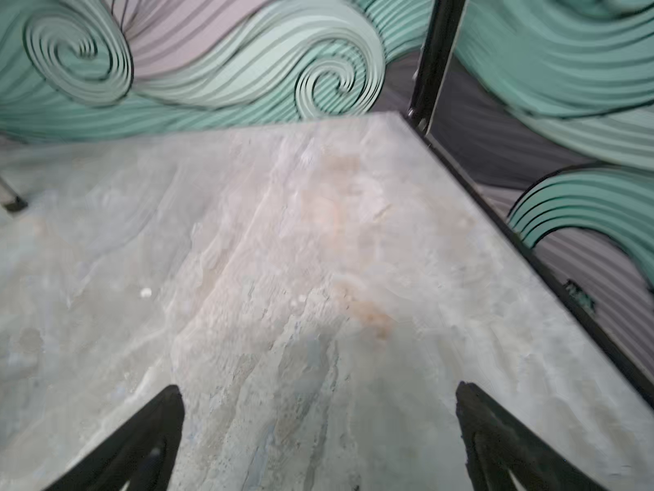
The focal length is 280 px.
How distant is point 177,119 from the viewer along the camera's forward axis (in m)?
0.407

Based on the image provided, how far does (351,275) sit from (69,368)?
20.3 centimetres

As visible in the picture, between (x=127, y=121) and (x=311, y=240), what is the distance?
352mm

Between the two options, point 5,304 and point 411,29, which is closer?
point 5,304

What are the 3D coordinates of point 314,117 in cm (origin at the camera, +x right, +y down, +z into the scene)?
(-2.0, -19.8, 45.4)

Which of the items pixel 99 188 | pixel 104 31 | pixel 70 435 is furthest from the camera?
pixel 104 31

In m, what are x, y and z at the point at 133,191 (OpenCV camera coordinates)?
(-0.211, -0.055, 0.293)

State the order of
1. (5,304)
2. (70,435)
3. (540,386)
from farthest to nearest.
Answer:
1. (5,304)
2. (540,386)
3. (70,435)

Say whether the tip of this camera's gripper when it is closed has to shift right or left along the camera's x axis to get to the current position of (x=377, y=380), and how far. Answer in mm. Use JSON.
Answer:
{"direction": "right", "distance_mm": 36}

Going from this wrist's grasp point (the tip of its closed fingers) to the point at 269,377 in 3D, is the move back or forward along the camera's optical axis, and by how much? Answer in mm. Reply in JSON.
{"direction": "forward", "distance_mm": 83}

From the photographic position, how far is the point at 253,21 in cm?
35.3

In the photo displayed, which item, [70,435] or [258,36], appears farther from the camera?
[258,36]

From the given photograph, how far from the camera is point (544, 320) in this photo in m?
0.210

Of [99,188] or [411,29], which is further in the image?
[411,29]

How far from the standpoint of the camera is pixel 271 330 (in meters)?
0.197

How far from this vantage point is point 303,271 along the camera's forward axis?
230 millimetres

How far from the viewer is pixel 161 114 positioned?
398mm

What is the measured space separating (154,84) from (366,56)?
30.6 centimetres

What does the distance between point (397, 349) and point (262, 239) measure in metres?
0.141

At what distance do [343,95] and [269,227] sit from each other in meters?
0.288

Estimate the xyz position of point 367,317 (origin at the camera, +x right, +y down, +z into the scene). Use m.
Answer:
(0.030, 0.050, 0.207)

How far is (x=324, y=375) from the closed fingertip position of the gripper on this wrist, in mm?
90

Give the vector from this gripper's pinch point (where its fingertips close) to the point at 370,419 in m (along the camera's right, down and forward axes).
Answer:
(0.030, 0.047, 0.070)

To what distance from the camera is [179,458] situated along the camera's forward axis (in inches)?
5.88

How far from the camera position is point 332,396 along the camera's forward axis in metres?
0.172

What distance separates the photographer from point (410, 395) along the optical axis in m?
0.174
